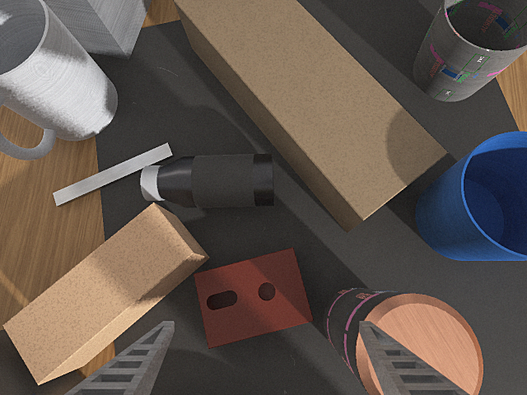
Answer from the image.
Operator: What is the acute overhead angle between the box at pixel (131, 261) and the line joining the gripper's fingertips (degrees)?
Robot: About 41°.
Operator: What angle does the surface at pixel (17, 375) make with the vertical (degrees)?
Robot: About 0°.
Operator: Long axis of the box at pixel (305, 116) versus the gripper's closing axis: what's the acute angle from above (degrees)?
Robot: About 53°.
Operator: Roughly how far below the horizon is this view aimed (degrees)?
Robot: About 76°.
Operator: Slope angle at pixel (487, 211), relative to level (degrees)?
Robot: About 0°.
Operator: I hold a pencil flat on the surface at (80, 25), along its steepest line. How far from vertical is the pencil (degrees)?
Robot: About 0°.
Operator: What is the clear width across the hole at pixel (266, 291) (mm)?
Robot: About 14 millimeters.
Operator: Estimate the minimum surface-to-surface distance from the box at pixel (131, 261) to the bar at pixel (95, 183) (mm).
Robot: About 53 millimeters.
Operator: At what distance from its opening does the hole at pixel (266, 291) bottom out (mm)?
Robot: About 8 millimeters.
